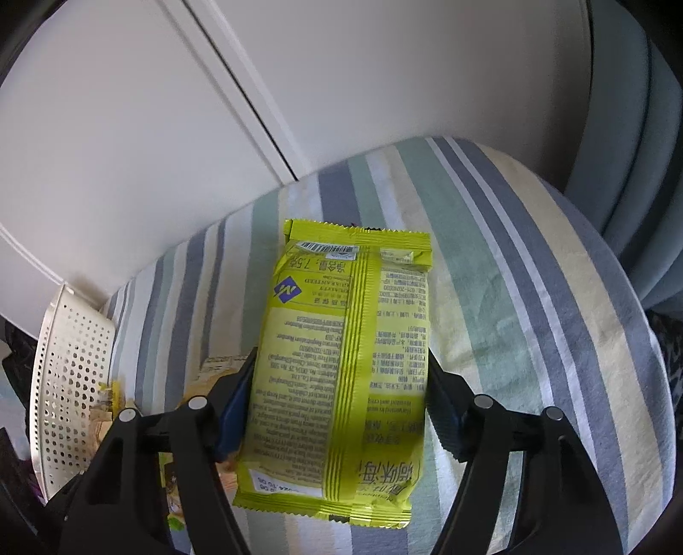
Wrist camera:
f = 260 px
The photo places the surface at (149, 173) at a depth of 20 centimeters.
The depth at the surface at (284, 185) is 26 centimeters.
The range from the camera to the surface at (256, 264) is 21 centimeters.
